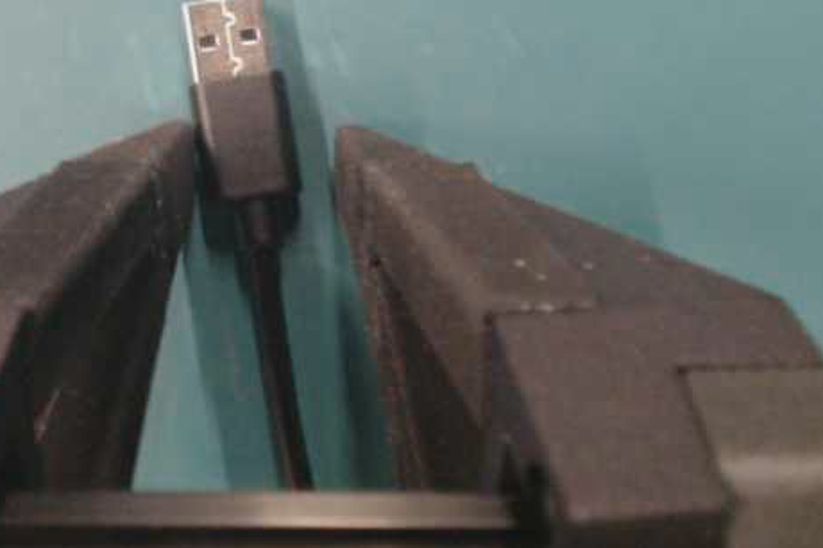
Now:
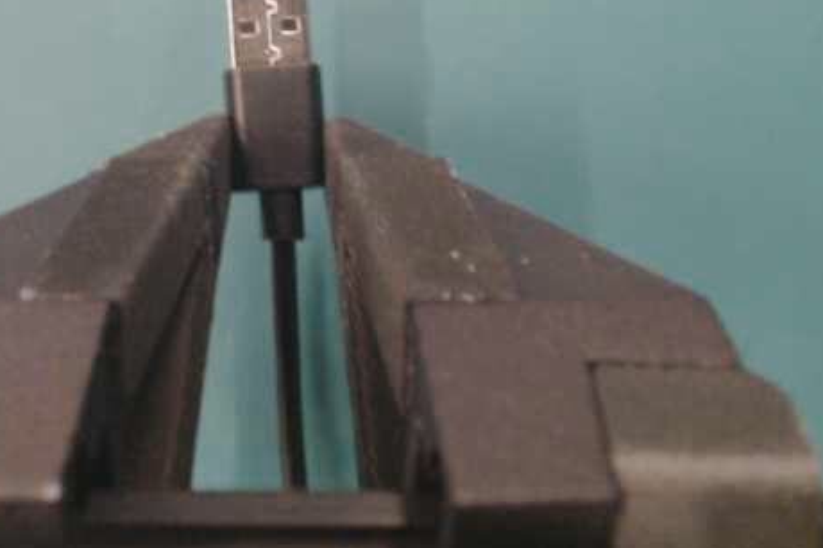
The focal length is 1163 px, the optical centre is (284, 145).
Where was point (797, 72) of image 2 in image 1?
out of view
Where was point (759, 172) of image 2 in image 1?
out of view
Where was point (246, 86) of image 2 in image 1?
moved
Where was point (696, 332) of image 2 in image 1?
on the gripper
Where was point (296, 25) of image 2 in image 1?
moved
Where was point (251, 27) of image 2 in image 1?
moved
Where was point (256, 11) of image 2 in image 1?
moved
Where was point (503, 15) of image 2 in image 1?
out of view
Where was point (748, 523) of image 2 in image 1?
on the gripper
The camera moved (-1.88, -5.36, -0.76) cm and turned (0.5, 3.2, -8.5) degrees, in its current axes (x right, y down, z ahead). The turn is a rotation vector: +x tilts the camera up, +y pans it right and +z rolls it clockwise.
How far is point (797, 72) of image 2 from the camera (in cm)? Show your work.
Match in image 1: out of view, so can't triangulate
Depth by eye ≈ 18.8 cm
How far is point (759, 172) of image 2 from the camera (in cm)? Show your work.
Match in image 1: out of view, so can't triangulate
Depth by eye ≈ 18.5 cm
